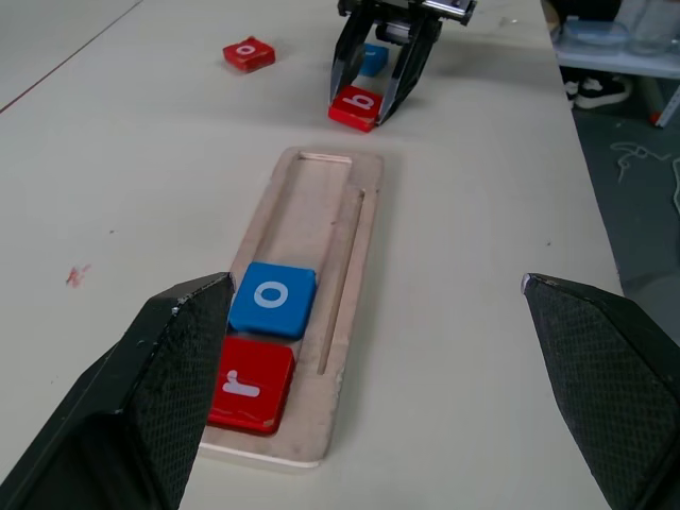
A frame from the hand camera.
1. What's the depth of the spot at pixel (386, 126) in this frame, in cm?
27.0cm from the camera.
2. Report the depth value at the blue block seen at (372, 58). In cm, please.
The camera is 31.2cm from the blue block seen at (372, 58).
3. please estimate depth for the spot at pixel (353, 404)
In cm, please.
Approximately 15.6cm.
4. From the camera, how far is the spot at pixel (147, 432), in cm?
The depth is 6.1cm.
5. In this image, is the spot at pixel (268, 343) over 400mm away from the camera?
no
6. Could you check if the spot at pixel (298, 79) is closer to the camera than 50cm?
yes
